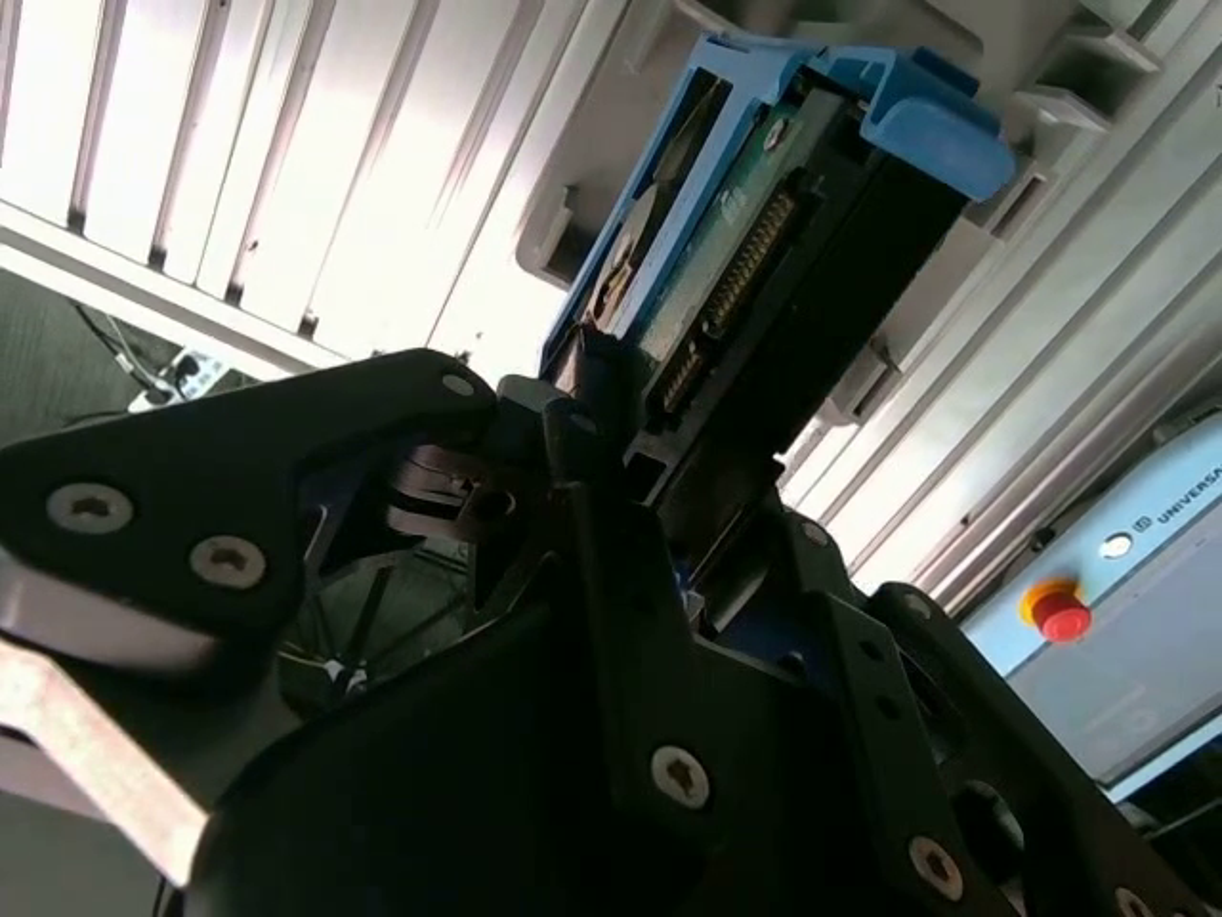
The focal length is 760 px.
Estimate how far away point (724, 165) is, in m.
0.146
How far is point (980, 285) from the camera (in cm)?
39.2
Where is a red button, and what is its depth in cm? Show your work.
Position in the image: (1062, 619)
Opposite edges: (1042, 598), (1081, 638)
Span in the image = √((1081 - 1042)² + (638 - 598)²) = 56 px
Actual span ≈ 3.1 cm
Depth = focal length × actual span / span in the image = 760 × 3.1 / 56 = 42.1 cm
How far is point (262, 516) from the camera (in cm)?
7.5
